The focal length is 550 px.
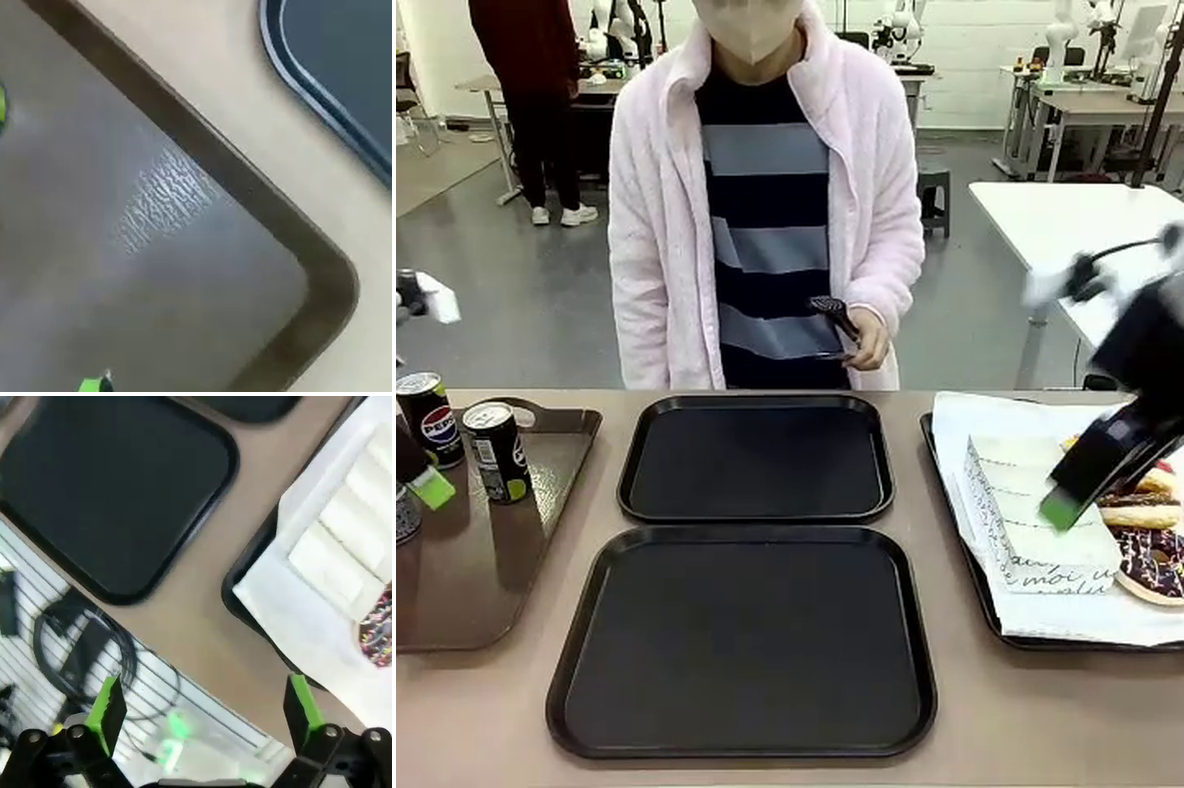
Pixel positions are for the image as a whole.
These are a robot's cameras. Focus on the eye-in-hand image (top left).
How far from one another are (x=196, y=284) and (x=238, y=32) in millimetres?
147

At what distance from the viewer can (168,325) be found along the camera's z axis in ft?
1.01

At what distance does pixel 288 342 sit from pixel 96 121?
0.549 ft

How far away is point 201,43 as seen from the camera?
1.015 ft

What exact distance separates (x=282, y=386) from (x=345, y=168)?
0.13 metres

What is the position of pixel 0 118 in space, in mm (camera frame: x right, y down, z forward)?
(-109, -44, 293)

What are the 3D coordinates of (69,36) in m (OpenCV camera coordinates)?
(-0.073, -0.092, 0.302)

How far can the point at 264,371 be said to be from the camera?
30.5 cm

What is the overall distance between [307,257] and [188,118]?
0.10m

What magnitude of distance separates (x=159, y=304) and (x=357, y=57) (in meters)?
0.19

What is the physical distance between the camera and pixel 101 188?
0.30 m

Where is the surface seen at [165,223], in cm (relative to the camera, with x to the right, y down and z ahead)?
(-1.7, 1.5, 30.8)

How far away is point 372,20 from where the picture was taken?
0.31m

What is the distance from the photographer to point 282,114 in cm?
31.3

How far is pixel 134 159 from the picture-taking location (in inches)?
12.06

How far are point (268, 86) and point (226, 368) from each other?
0.547 feet

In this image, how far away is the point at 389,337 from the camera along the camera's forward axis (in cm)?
32.1

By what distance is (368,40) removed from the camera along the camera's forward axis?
311 mm
